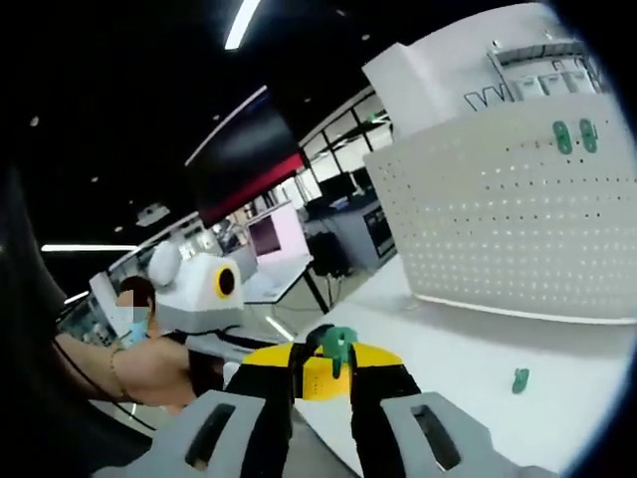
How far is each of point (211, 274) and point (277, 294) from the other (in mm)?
540

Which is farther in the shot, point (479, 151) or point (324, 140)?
point (324, 140)

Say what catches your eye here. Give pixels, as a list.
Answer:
- green plate (338,344)

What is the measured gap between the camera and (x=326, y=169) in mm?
5004

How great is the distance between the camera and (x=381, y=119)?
125.77 inches

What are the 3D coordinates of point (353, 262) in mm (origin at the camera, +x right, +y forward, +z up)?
(429, 2852, -214)

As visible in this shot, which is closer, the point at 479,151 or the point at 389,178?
the point at 479,151

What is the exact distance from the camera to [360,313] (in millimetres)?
559

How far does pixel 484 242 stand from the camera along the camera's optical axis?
289 mm

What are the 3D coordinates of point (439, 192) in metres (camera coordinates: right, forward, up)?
(0.207, 0.324, 0.096)

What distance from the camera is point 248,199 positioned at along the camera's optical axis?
74.6cm

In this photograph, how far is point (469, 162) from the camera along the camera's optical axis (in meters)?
0.25

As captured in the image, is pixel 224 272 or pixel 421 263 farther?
pixel 421 263

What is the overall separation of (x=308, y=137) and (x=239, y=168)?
4.78 m

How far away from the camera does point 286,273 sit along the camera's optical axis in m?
0.78

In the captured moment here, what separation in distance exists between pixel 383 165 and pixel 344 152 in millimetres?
4340

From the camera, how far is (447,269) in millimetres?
385

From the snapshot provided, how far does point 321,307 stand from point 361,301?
1.474ft
